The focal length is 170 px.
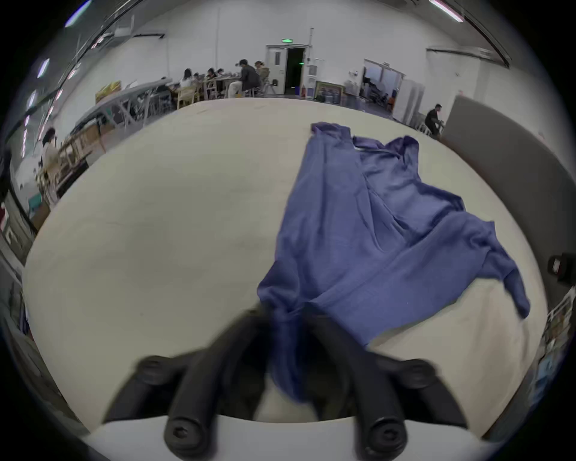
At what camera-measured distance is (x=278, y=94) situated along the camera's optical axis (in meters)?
4.966

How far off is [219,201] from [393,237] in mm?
214

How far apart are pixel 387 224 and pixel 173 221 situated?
256 mm

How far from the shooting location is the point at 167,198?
0.647 ft

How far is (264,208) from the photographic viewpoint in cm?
19.3

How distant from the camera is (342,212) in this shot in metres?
0.189

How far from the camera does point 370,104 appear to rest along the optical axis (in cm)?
556.2

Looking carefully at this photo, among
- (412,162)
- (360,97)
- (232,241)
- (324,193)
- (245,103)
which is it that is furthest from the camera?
(360,97)

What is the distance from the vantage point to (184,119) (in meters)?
0.525

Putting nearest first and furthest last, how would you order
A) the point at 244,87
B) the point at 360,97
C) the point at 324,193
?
the point at 324,193, the point at 244,87, the point at 360,97

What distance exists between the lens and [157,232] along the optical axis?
16.0 centimetres

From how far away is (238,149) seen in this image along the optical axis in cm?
29.6

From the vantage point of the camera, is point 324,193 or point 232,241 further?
point 324,193

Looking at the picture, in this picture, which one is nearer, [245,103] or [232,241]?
[232,241]

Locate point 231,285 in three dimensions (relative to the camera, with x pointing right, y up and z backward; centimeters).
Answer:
(-4.8, -4.6, -13.4)

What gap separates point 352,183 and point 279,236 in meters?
0.132

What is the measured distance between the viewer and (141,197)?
0.198m

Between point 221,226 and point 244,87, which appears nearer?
point 221,226

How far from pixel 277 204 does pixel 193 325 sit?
153mm

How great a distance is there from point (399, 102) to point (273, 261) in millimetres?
7671

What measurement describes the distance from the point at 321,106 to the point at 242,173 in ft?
2.667

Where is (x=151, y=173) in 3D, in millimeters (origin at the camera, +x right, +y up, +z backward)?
(-258, 110, -243)

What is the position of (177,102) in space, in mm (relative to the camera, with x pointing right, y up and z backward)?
(-3128, 3655, -3232)
